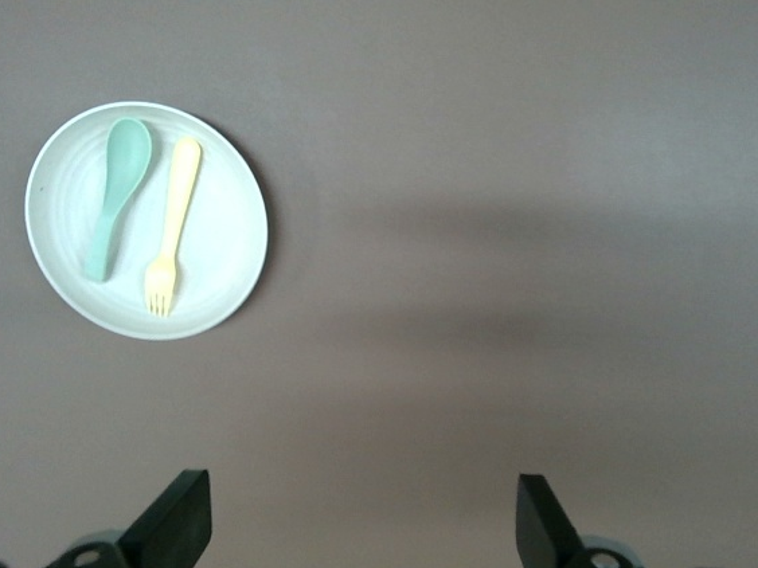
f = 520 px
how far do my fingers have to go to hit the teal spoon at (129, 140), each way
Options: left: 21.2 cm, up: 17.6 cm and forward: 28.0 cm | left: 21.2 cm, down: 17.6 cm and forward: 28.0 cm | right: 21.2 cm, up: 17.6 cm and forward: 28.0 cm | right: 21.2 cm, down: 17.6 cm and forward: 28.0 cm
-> left: 21.2 cm, up: 17.6 cm and forward: 28.0 cm
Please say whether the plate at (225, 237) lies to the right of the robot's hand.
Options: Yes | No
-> No
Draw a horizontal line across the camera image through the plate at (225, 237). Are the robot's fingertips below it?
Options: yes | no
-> yes
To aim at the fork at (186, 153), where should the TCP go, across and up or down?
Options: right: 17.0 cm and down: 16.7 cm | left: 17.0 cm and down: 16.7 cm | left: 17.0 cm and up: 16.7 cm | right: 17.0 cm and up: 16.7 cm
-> left: 17.0 cm and up: 16.7 cm
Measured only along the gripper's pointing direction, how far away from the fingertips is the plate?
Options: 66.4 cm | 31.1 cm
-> 31.1 cm
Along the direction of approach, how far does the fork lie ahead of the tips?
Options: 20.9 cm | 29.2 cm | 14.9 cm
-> 29.2 cm
